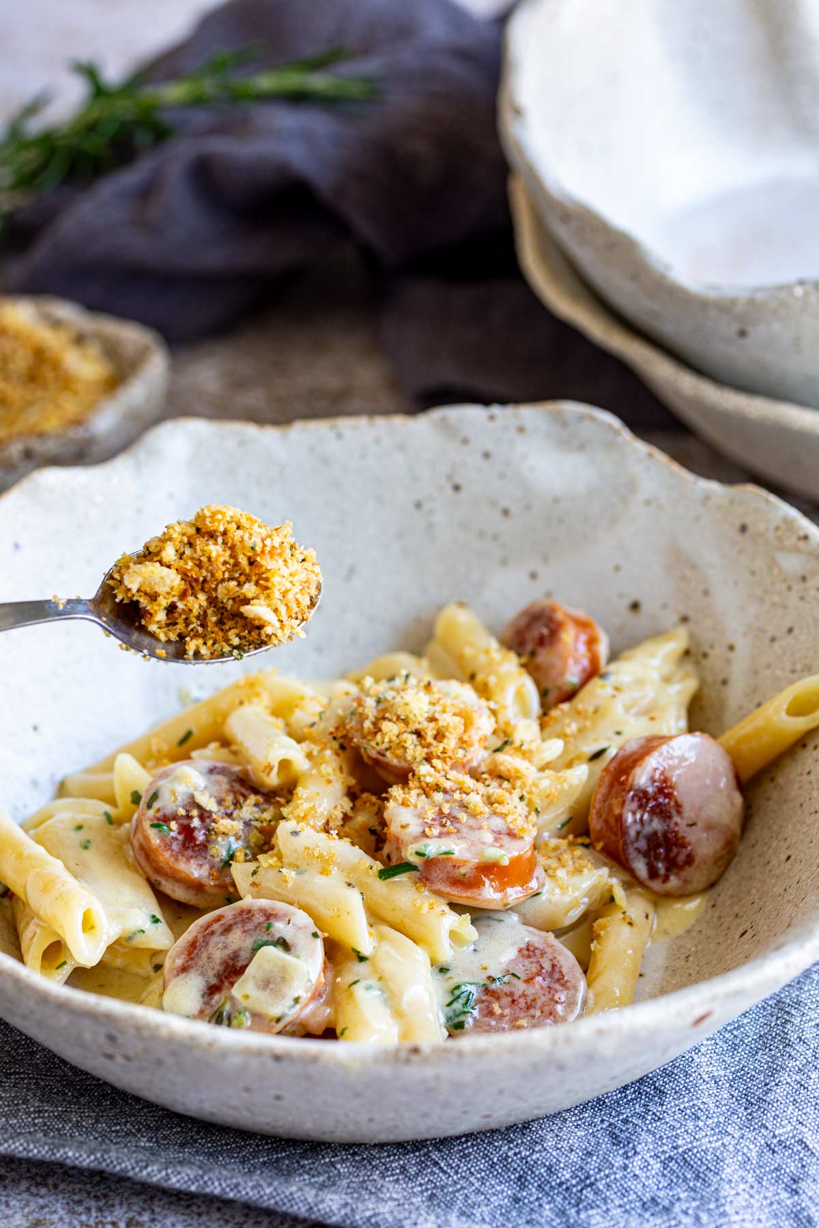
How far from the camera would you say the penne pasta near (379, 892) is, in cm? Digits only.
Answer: 34.6
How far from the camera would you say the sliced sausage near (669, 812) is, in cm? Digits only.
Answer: 36.7
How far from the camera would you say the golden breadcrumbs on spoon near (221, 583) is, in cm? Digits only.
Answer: 36.5
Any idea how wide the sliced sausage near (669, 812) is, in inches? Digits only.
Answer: 1.2
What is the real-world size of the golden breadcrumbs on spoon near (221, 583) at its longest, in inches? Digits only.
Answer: 1.6
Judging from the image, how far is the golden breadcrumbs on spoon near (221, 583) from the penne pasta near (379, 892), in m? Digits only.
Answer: 0.066
